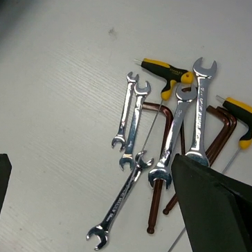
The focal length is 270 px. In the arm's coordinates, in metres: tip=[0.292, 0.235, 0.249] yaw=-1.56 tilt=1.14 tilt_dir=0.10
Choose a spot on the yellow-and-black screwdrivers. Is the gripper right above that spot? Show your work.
Yellow-and-black screwdrivers: at (247, 120)
Going straight down, the gripper lands at: (123, 183)
Error right in the image ≈ 0.167 m
Error up in the image ≈ 0.079 m
Image right, in the arm's axes = (cos(yaw), sin(yaw)) = (cos(-1.56), sin(-1.56)) = (0.011, -1.000)
Image up, in the arm's axes = (-sin(yaw), cos(yaw)) = (1.000, 0.011)
Move = error right × image right + error up × image up = 0.167 × (0.011, -1.000) + 0.079 × (1.000, 0.011) = (0.081, -0.166) m
Goal = tip + move = (0.292, 0.235) + (0.081, -0.166) = (0.373, 0.069) m
Length of the move = √(0.081² + (-0.166)²) = 0.185 m
Lined up (within 0.02 m)? 0.185 ≥ 0.02, so no
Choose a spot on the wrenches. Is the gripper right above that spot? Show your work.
Wrenches: at (199, 113)
Going straight down, the gripper lands at: (123, 183)
Error right in the image ≈ 0.108 m
Error up in the image ≈ 0.093 m
Image right, in the arm's axes = (cos(yaw), sin(yaw)) = (cos(-1.56), sin(-1.56)) = (0.011, -1.000)
Image up, in the arm's axes = (-sin(yaw), cos(yaw)) = (1.000, 0.011)
Move = error right × image right + error up × image up = 0.108 × (0.011, -1.000) + 0.093 × (1.000, 0.011) = (0.094, -0.107) m
Goal = tip + move = (0.292, 0.235) + (0.094, -0.107) = (0.386, 0.128) m
Length of the move = √(0.094² + (-0.107)²) = 0.142 m
Lined up (within 0.02 m)? 0.142 ≥ 0.02, so no
